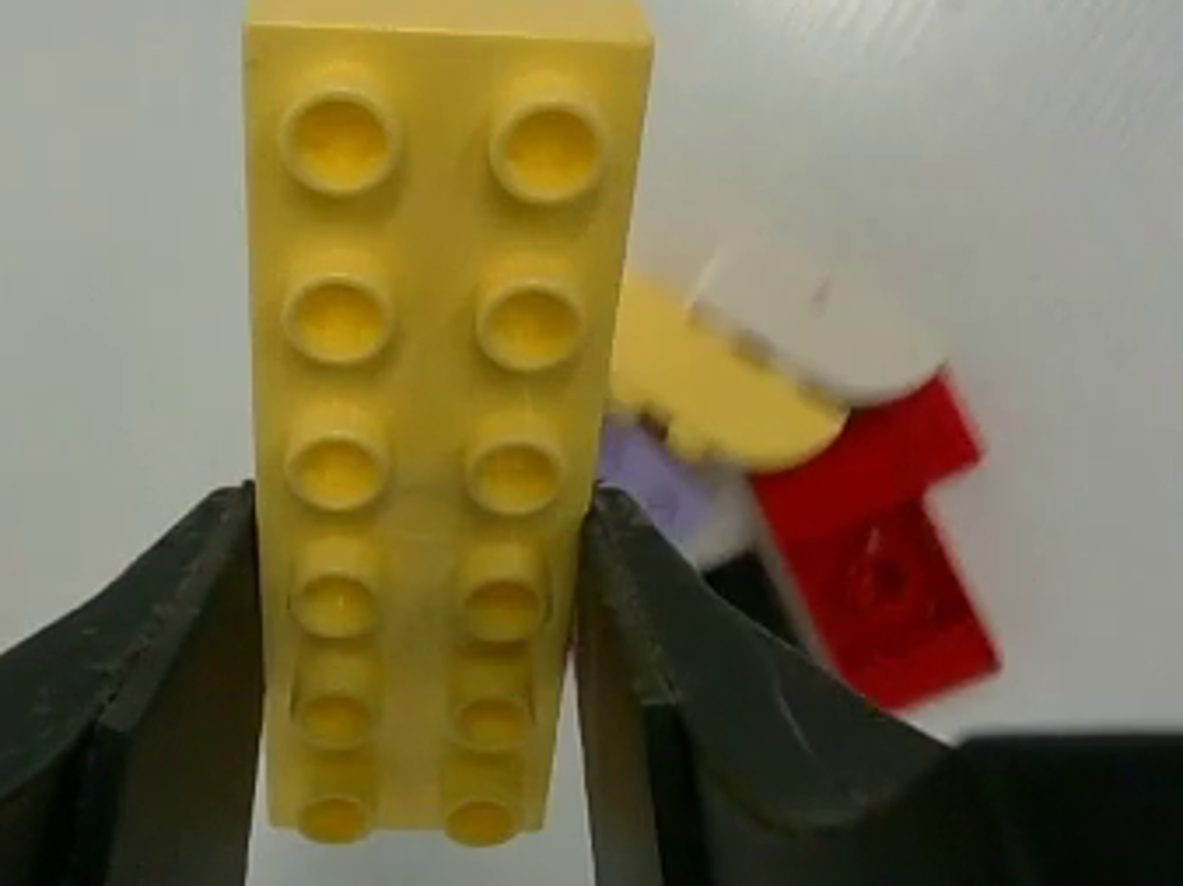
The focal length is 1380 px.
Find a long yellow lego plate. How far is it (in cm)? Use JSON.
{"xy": [439, 218], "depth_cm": 11.0}
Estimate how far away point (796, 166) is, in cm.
29.9
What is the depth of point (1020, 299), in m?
0.29
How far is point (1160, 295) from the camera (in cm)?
28.7
